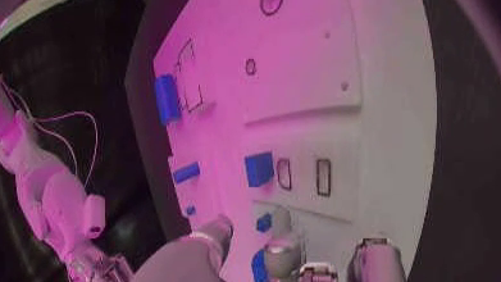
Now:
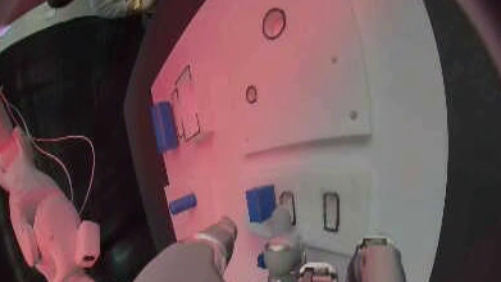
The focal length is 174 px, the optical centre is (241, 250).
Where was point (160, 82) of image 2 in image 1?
[162, 56]
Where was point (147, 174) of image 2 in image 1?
[151, 147]
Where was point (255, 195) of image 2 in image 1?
[254, 162]
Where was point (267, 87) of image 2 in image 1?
[265, 60]
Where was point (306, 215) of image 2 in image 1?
[301, 181]
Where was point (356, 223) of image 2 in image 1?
[347, 188]
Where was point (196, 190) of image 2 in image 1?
[199, 159]
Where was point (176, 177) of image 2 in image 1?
[179, 147]
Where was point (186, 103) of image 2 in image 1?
[188, 75]
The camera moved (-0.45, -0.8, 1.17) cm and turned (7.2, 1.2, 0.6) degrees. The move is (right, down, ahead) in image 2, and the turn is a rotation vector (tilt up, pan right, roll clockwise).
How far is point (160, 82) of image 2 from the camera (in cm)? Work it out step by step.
Match in image 1: (162, 56)
Lens distortion: too large to triangulate
Depth ≈ 22.5 cm
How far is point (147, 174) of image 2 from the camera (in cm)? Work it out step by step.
Match in image 1: (151, 147)
Lens distortion: too large to triangulate
Depth ≈ 40.7 cm
